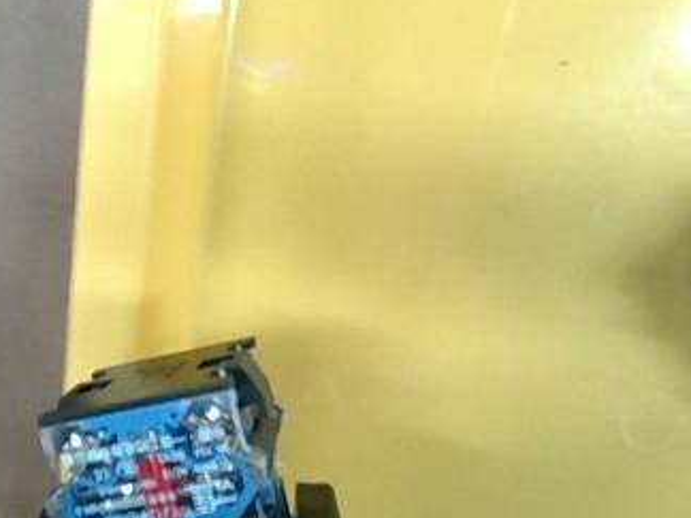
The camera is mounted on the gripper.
(1) please estimate depth for pixel (201, 90)
Round it.
Solution: 7 inches
(2) From the camera, how far is pixel (250, 389)? Round it.
Solution: 6 inches
(3) Depth check: which is nearer the camera, the yellow tray at (419, 143) or the black button switch at (161, 493)?
Solution: the black button switch
